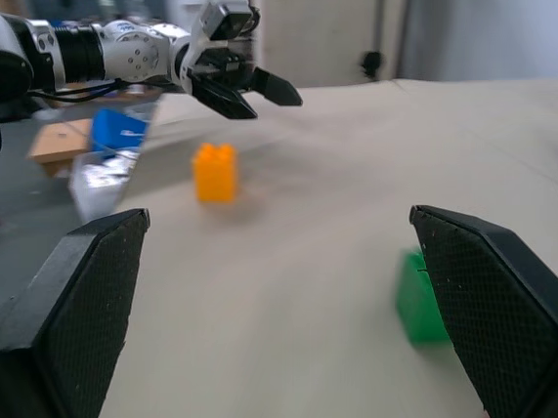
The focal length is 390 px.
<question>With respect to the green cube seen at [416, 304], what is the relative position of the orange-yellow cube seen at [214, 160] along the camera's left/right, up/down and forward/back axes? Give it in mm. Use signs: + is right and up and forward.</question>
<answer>[-117, 81, 119]</answer>
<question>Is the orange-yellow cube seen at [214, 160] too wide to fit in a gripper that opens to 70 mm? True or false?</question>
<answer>false</answer>
